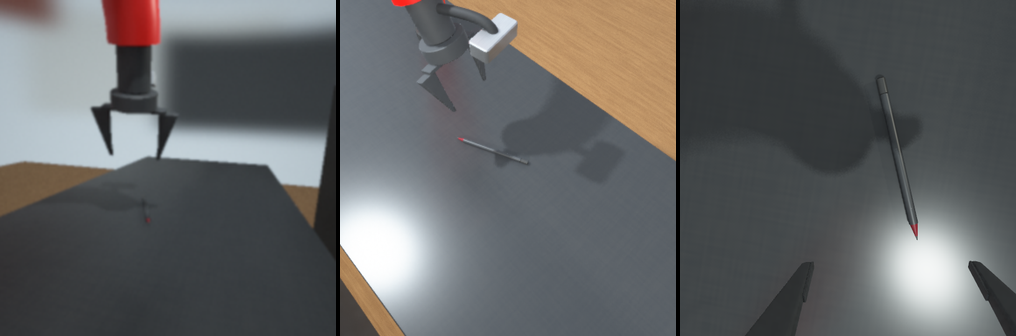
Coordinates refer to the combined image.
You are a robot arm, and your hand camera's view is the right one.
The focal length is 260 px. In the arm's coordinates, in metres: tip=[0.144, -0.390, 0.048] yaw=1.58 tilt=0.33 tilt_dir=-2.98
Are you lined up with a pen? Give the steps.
Pen: pixel (898, 154)
Spot straight below the gripper: (883, 212)
Error right in the picture ≈ 0.012 m
Error up in the picture ≈ 0.053 m
Picture right, in the arm's axes = (cos(yaw), sin(yaw)) = (cos(1.58), sin(1.58)) = (-0.009, 1.000)
Picture up, in the arm's axes = (-sin(yaw), cos(yaw)) = (-1.000, -0.009)
Move = error right × picture right + error up × picture up = 0.012 × (-0.009, 1.000) + 0.053 × (-1.000, -0.009) = (-0.053, 0.012) m
Goal = tip + move = (0.144, -0.390) + (-0.053, 0.012) = (0.091, -0.378) m
Length of the move = √((-0.053)² + 0.012²) = 0.054 m
Lined up (within 0.02 m)? 0.054 ≥ 0.02, so no
